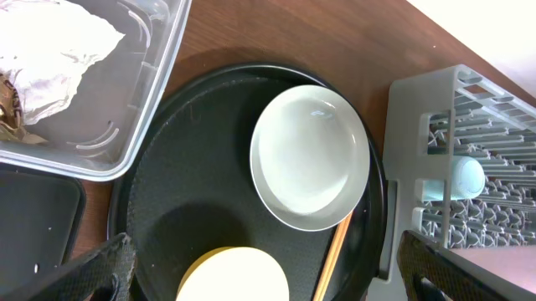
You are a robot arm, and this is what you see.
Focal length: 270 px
How much farther forward along the gripper's axis is the white napkin at (59, 38) than the fingertips, in cm?

17.0

In the image from the wrist camera, what shift lines the gripper up on the white napkin at (59, 38), in cm? Use signs: + is left and down.

17.4, -5.8

